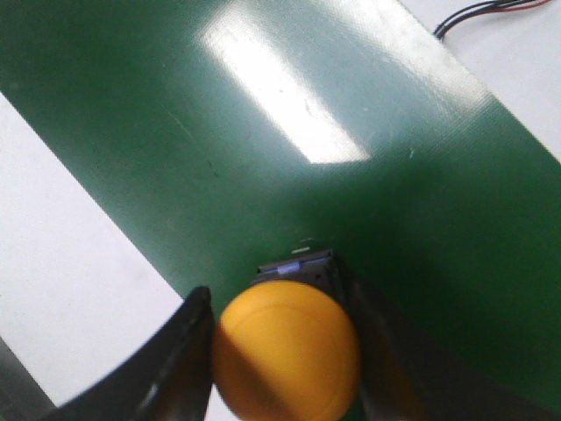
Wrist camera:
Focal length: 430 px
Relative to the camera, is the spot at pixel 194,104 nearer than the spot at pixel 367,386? No.
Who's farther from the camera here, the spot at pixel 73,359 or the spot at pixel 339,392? spot at pixel 73,359
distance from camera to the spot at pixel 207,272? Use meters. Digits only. 0.186
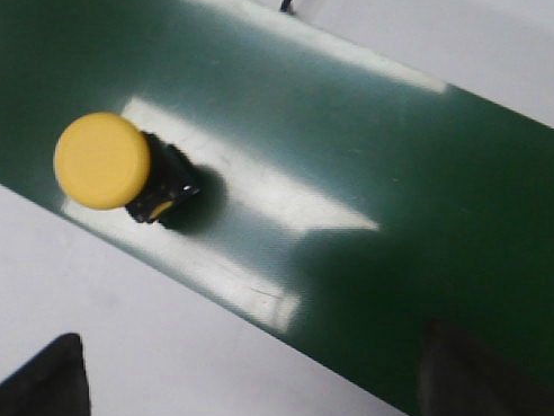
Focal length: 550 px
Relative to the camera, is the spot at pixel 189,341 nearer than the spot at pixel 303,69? No.
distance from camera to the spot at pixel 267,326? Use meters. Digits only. 0.269
